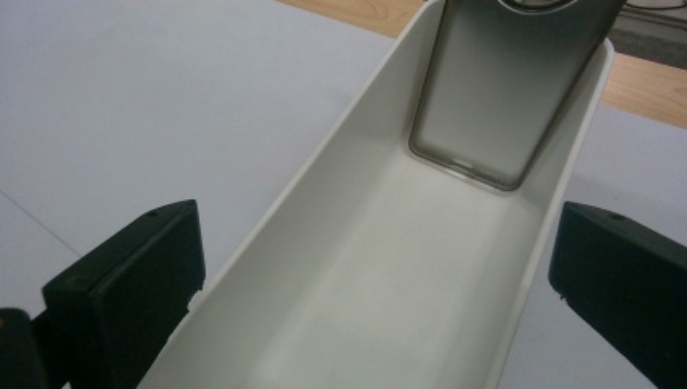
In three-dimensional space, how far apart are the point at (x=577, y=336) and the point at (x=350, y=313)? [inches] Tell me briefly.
Approximately 4.9 in.
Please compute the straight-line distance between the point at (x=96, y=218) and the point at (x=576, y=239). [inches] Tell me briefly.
Just about 11.5 in.
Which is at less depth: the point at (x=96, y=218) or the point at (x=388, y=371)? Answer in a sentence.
The nearer one is the point at (x=388, y=371).
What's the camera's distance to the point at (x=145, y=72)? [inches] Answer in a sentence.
The depth is 13.2 in.
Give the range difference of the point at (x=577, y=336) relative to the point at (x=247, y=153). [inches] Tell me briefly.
-3.3 in, approximately.
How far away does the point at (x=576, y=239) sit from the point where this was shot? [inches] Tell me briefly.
About 3.3 in.
